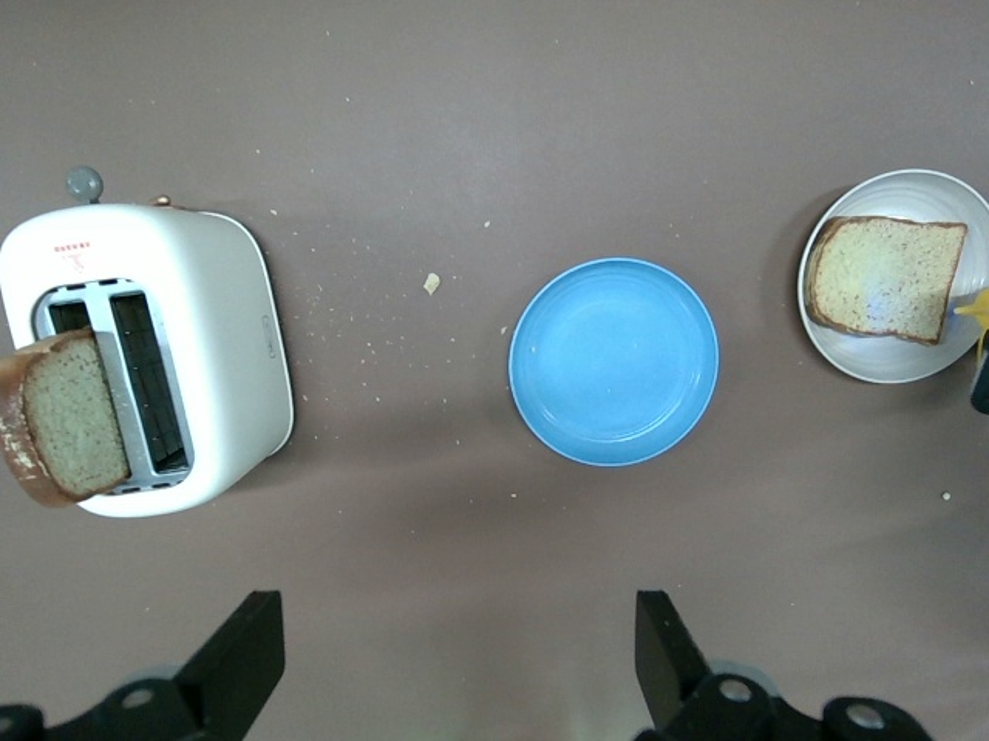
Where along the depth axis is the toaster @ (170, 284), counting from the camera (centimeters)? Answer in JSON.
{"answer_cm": 40.3}
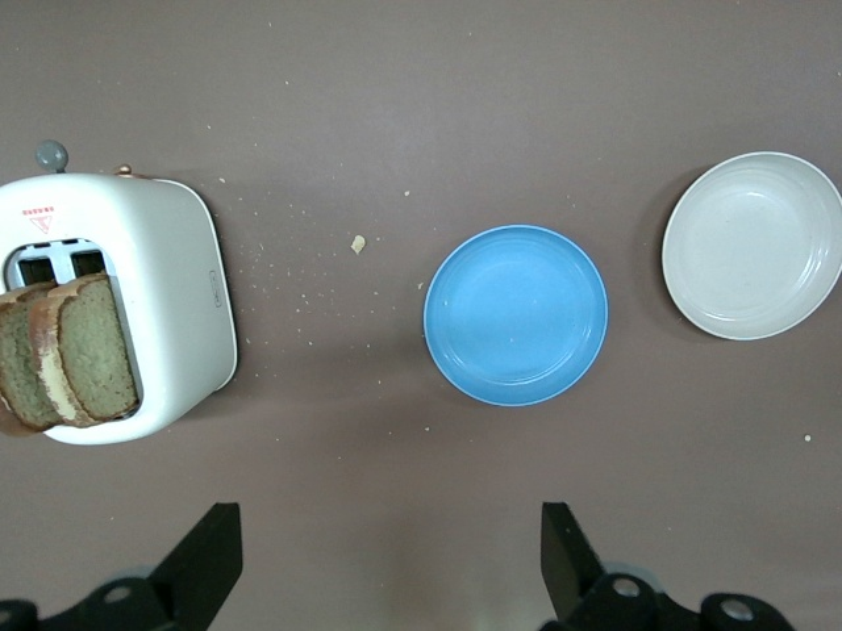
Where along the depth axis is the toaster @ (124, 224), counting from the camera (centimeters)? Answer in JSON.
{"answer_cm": 39.5}
